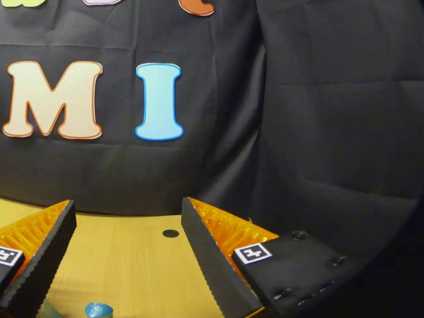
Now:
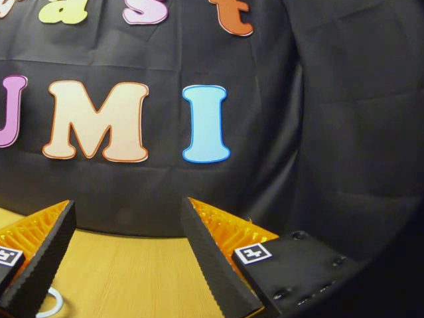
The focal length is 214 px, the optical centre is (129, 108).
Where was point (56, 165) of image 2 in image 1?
[15, 144]
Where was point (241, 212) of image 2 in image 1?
[201, 193]
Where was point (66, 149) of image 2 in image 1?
[24, 127]
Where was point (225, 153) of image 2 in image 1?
[179, 131]
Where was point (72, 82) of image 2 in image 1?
[29, 62]
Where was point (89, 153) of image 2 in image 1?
[45, 131]
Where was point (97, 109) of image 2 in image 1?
[52, 88]
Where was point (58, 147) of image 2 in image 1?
[16, 125]
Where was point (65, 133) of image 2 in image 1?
[23, 112]
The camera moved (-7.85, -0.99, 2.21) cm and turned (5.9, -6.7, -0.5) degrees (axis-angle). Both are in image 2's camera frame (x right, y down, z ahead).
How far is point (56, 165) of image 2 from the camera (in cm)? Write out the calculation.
Same point in image 1: (15, 144)
Lens distortion: too large to triangulate
Depth by eye ~ 71.1 cm
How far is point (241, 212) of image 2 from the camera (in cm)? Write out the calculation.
Same point in image 1: (201, 193)
Lens distortion: too large to triangulate
Depth by eye ~ 68.4 cm
